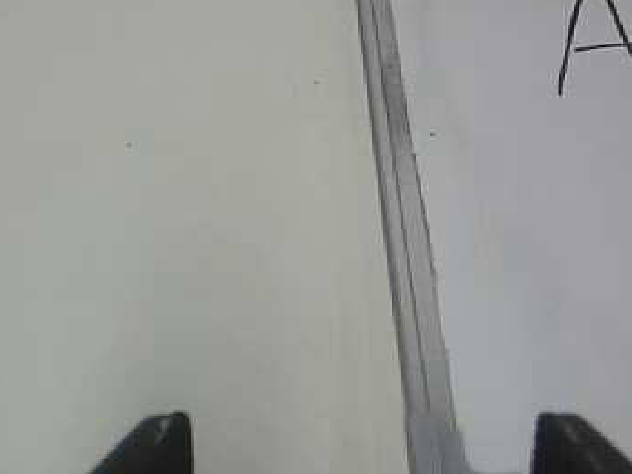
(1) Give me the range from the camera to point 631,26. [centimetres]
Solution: approx. 50.2 centimeters
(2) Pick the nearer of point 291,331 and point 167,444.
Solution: point 167,444
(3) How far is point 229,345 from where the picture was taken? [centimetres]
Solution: approx. 39.7 centimeters
